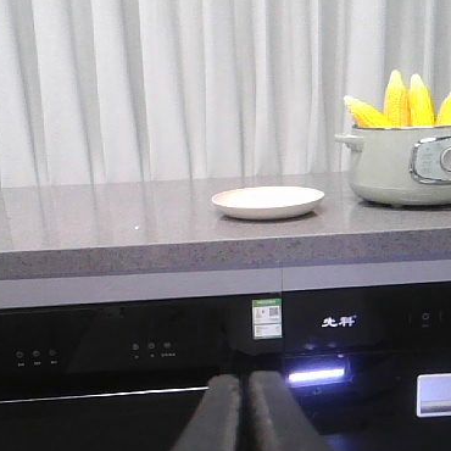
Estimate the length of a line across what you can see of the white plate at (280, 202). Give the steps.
True span ≈ 18.4 cm
Endpoints: (213, 202), (318, 202)
Span in pixels = 318 − 213 = 105 px
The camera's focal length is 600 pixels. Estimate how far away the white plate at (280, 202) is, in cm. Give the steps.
Depth = focal length × true span / span in pixels = 600 × 18.4 / 105 = 105.1 cm
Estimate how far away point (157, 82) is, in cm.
142.2
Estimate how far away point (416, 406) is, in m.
0.977
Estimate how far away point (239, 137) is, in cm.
147.2
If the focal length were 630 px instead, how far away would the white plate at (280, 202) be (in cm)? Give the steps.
Depth = focal length × true span / span in pixels = 630 × 18.4 / 105 = 110.4 cm
